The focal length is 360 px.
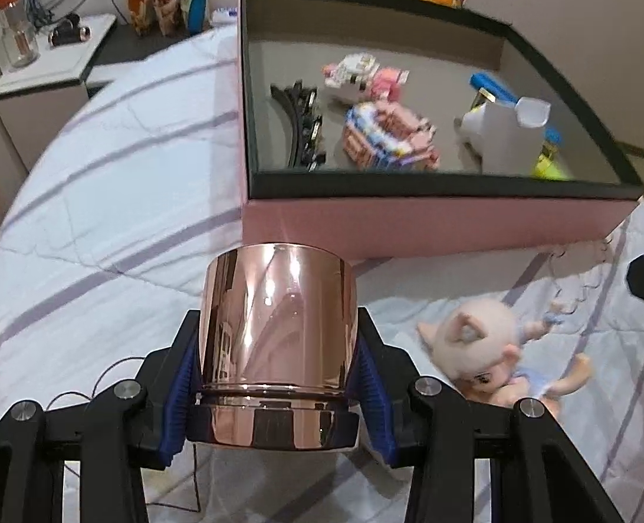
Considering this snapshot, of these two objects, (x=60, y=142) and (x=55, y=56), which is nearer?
(x=60, y=142)

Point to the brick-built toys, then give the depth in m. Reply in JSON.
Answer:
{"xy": [391, 132], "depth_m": 0.196}

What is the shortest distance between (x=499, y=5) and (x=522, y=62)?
3.689 feet

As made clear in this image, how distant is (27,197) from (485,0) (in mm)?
1448

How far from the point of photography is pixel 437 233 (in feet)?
0.562

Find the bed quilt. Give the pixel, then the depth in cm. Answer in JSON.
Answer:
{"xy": [94, 215], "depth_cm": 16.0}

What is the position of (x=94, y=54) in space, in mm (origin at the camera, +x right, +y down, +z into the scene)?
(-585, -538, 700)

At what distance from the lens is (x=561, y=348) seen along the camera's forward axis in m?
0.176

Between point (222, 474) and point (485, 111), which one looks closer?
point (222, 474)

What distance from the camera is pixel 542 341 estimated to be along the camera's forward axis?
17.6cm

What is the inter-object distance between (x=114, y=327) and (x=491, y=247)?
201mm

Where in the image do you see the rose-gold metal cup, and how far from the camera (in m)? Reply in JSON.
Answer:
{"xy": [279, 345], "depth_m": 0.084}

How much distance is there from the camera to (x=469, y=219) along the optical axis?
16.5cm

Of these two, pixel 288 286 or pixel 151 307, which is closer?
pixel 288 286

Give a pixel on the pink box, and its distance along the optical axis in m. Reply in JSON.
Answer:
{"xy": [430, 221], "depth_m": 0.161}

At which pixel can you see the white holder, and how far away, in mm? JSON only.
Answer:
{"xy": [503, 138], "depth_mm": 196}

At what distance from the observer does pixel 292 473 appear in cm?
12.4

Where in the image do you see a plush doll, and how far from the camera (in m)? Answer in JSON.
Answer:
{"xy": [495, 357], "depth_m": 0.130}

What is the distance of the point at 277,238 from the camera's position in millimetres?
152

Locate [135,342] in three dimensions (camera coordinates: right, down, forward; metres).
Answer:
(-0.076, 0.036, 0.136)

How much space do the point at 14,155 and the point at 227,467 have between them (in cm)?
113.3

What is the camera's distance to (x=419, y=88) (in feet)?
0.891

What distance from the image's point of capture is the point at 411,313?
0.171 meters
